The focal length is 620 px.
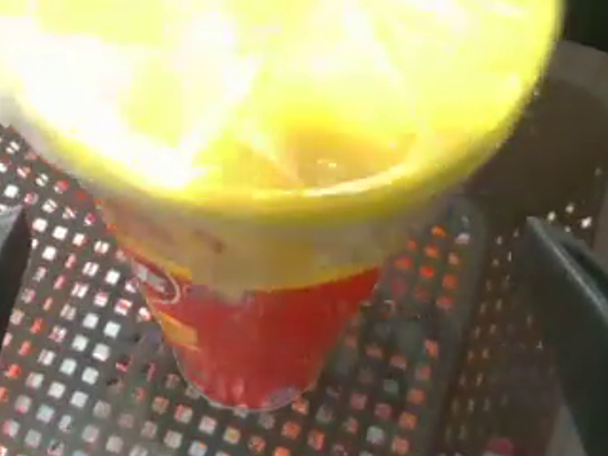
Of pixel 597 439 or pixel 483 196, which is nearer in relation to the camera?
pixel 597 439

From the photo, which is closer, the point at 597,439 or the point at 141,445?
the point at 597,439

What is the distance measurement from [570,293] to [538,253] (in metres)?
0.013

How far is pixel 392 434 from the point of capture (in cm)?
25.7

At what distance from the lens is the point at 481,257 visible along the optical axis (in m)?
0.277

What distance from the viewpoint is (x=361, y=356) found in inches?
10.39

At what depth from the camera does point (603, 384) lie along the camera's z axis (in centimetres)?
10.2

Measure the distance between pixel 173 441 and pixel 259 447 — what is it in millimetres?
35

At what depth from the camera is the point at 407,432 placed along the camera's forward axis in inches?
10.12

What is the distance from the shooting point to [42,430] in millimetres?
246

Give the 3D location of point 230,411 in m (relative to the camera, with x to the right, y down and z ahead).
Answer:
(-0.030, 0.075, 0.252)

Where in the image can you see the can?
(261, 147)

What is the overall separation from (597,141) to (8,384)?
248 millimetres

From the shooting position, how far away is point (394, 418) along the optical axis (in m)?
0.259

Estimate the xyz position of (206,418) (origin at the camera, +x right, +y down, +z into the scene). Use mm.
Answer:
(-41, 79, 252)

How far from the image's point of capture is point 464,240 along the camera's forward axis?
279 millimetres

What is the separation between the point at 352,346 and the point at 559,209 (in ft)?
0.309
